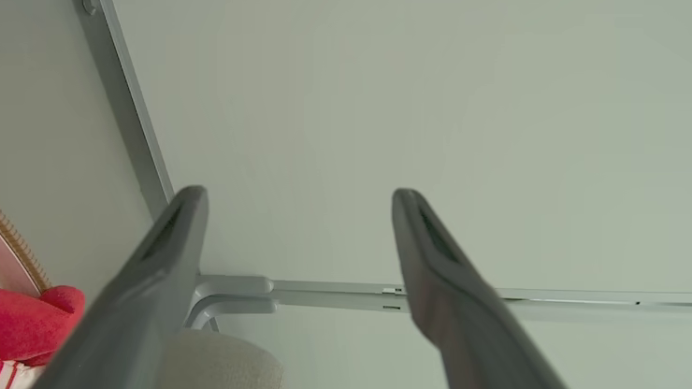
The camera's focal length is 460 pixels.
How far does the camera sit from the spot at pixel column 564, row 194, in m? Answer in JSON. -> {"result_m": 0.771}
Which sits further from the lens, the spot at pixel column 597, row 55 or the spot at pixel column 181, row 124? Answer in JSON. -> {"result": "spot at pixel column 181, row 124"}
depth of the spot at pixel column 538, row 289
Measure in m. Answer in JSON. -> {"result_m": 0.902}
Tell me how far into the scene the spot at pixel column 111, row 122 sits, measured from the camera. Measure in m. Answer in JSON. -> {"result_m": 0.750}
